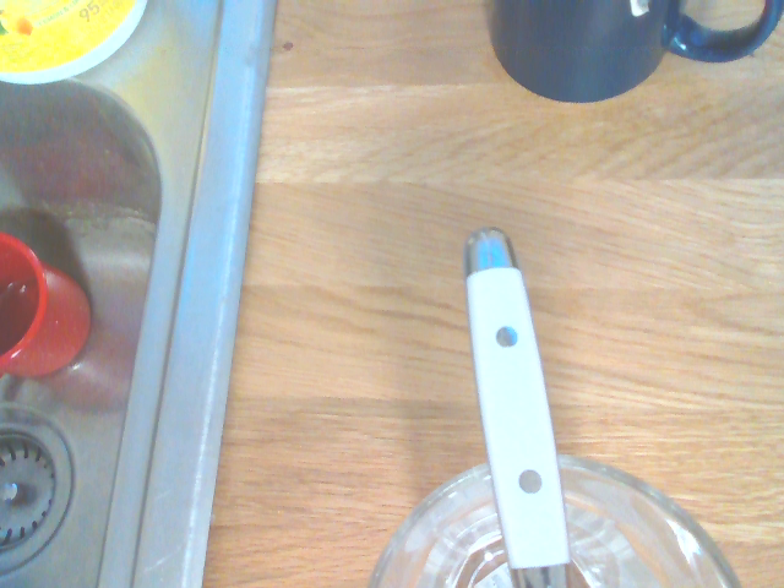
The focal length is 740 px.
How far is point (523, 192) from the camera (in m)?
0.327
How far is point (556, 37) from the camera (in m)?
0.302
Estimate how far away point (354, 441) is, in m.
0.302
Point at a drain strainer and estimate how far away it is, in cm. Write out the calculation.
Pixel: (26, 462)
Edges: (27, 436), (27, 538)
Size in the image = 538 − 436 = 102 px
Actual size ≈ 6.9 cm
Depth = focal length × actual size ÷ size in the image = 740 × 6.9 ÷ 102 = 50.1 cm
